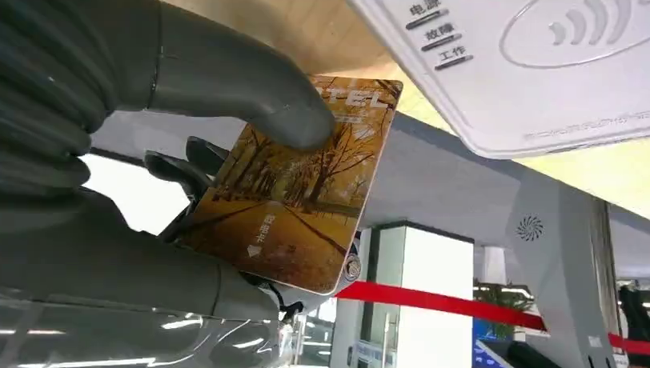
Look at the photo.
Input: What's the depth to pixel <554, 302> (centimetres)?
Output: roughly 108.3 centimetres
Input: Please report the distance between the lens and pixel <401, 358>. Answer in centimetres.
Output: roughly 299.1 centimetres
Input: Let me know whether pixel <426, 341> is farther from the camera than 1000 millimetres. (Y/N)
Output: Y
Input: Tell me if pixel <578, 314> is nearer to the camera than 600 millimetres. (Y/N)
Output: N
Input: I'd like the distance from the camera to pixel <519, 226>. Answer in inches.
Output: roughly 49.7 inches
